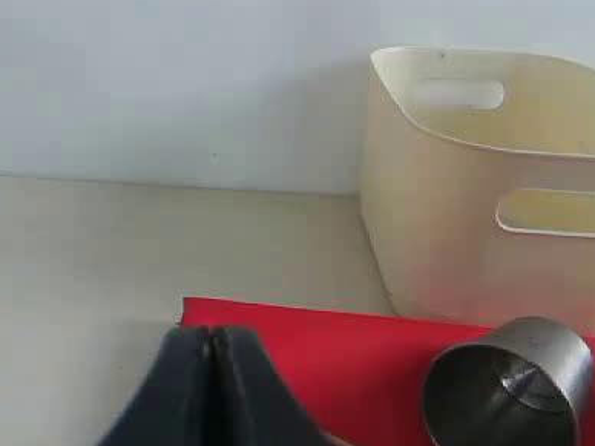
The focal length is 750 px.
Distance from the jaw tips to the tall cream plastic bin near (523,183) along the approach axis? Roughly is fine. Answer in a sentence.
Moving straight along its axis, the tool tip reaches the level of the tall cream plastic bin near (523,183) after 30 centimetres.
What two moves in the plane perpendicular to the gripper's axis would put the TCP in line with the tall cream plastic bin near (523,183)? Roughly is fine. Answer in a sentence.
It's 18 centimetres to the right and 8 centimetres down in the gripper's frame.
